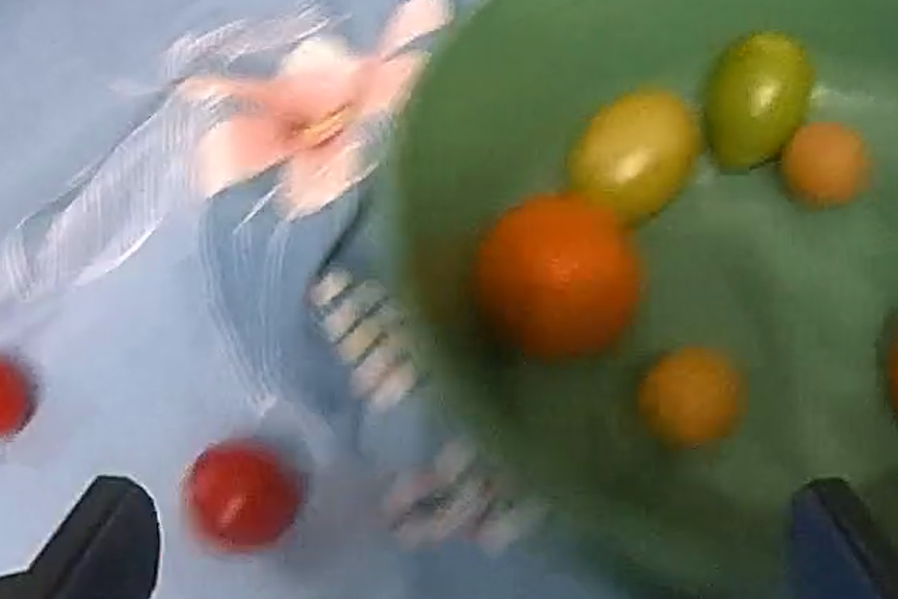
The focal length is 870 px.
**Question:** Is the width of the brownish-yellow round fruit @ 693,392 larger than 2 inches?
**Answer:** no

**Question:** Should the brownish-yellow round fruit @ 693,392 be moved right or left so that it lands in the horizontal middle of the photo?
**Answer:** left

